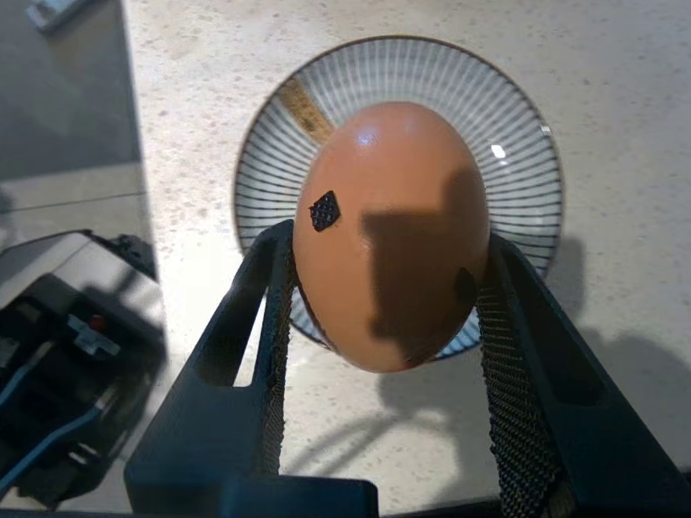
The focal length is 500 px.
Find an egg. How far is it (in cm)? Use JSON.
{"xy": [392, 235], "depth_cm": 9.5}
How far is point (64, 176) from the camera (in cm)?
111.6
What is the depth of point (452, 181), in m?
0.100
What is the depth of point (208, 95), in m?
0.315
